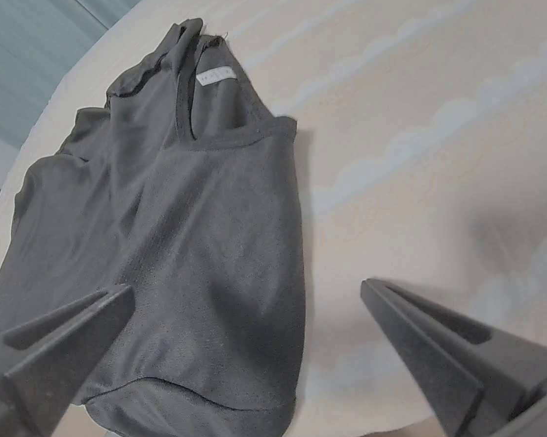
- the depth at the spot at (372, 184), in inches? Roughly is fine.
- 5 in.
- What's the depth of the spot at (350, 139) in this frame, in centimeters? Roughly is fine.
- 13 cm.
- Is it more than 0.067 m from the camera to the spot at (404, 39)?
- Yes.
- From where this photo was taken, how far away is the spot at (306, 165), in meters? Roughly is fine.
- 0.14 m.
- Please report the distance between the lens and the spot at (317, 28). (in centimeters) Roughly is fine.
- 17 cm.
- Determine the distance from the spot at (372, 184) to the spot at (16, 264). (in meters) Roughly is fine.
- 0.50 m.
